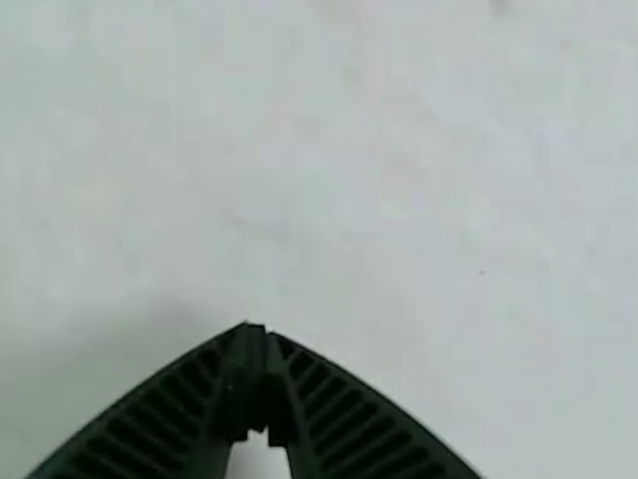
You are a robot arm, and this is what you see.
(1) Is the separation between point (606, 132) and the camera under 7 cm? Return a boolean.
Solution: False
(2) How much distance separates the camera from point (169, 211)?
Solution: Approximately 15.1 cm.
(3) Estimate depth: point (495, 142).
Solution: Roughly 15.0 cm.
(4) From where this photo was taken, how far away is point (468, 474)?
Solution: 9.2 cm or so.
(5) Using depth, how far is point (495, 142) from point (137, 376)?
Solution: 8.7 cm or so.
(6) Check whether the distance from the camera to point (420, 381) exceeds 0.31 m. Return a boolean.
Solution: False
